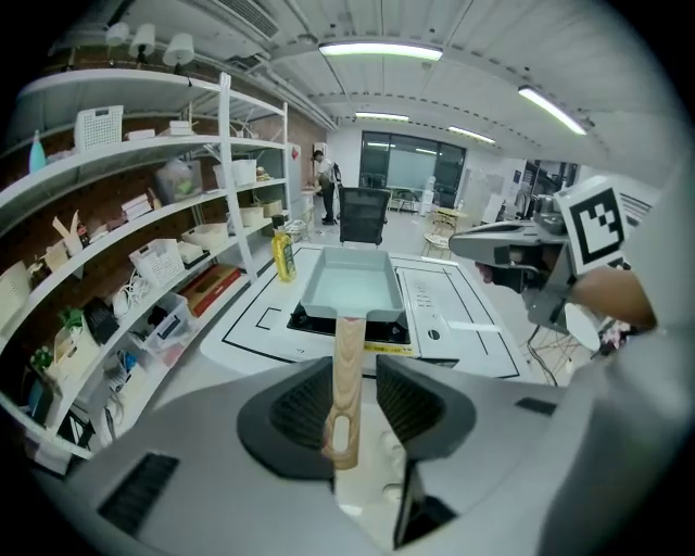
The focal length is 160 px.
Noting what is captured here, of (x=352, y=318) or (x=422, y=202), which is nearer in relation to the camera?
(x=352, y=318)

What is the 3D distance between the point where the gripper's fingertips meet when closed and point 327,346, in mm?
166

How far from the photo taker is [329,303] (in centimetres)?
28.9

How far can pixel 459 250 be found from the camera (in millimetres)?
179

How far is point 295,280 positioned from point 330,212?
10.946 ft

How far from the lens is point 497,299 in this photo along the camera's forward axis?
1882 mm

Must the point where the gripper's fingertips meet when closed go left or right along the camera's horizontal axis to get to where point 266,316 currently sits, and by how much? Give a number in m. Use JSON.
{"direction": "left", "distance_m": 0.222}

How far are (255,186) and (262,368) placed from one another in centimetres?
178.8

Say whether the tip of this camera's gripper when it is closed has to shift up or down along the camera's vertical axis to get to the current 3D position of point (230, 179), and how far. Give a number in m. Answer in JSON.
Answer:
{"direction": "up", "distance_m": 0.860}

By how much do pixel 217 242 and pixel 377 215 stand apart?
149.1cm

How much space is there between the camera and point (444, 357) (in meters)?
0.231

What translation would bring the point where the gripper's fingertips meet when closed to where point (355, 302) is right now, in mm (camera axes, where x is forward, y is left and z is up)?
(186, -3, 7)

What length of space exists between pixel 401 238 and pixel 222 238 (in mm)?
3080

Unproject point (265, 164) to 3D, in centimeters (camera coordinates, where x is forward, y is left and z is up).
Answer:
(182.7, 114.1, 153.6)

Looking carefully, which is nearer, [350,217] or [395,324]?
[395,324]

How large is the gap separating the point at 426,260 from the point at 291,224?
1.716 meters

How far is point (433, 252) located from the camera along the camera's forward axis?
8.316ft

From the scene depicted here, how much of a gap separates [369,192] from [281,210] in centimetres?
119.6

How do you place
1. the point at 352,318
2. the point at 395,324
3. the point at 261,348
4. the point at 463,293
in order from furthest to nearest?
the point at 463,293
the point at 261,348
the point at 395,324
the point at 352,318

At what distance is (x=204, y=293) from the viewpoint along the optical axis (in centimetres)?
115.0

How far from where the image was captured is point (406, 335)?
267 millimetres

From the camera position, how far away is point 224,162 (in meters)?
0.946

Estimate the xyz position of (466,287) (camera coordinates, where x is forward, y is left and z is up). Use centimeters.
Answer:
(53.5, -43.6, -3.8)

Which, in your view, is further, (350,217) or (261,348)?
(350,217)

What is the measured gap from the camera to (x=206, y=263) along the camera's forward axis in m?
1.472

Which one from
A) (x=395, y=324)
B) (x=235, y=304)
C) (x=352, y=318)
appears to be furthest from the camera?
(x=235, y=304)

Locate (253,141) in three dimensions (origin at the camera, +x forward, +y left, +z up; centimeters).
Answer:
(117.8, 92.7, 131.3)
